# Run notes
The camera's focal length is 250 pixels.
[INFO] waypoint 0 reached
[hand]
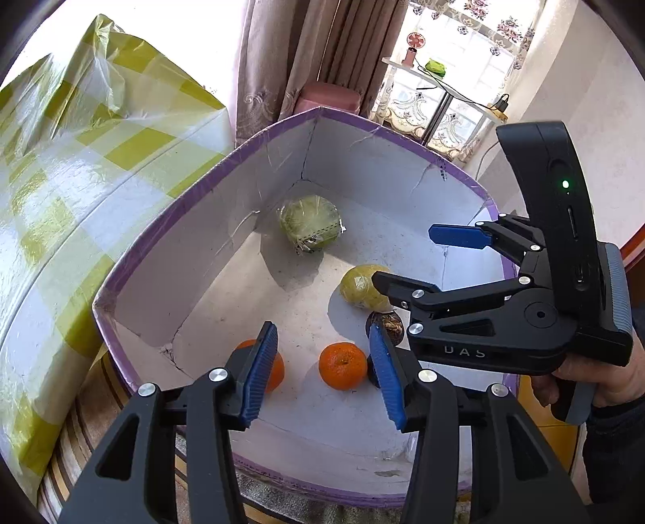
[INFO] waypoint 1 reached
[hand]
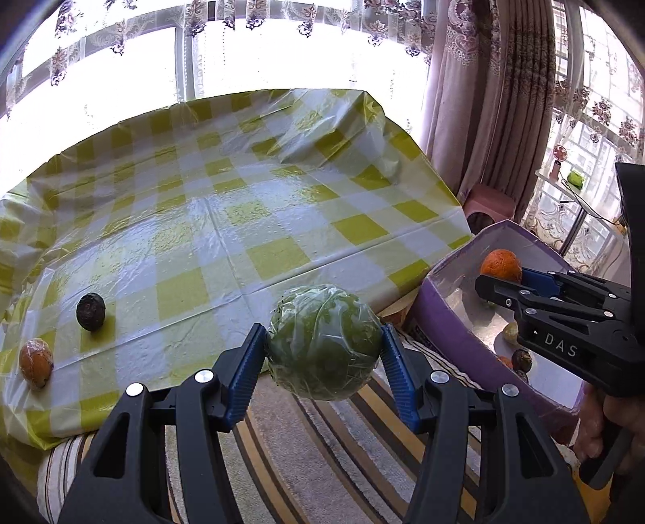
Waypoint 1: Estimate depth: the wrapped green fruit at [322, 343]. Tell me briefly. Roughly 3.6 in.
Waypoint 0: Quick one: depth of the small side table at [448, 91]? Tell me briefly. About 28.7 in.
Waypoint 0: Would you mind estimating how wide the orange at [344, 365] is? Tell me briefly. Approximately 1.6 in.
